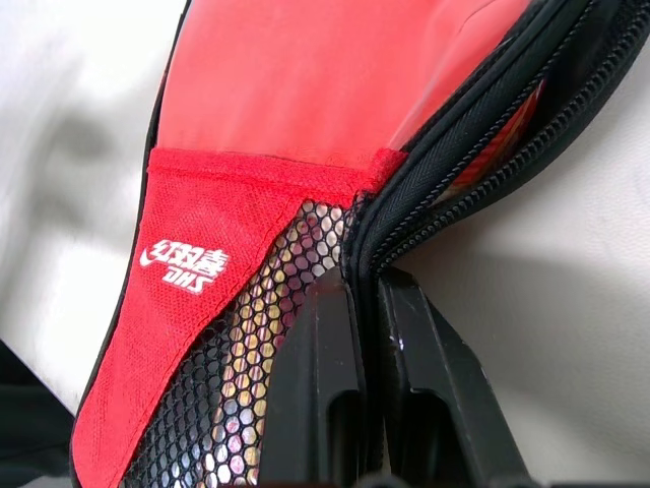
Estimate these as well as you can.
Which one is deeper in the image, the surface at <148, 216> or the surface at <513, 228>?

That would be the surface at <148, 216>.

From the camera's point of view, is the surface at <540, 134> or the surface at <315, 28> farther away?

The surface at <315, 28> is more distant.

For this image, determine the depth of the surface at <279, 232>.

That's 10.9 centimetres.

Quick one: the surface at <299, 322> or the surface at <327, 179>, which is farther out from the camera?

I think the surface at <327, 179>.

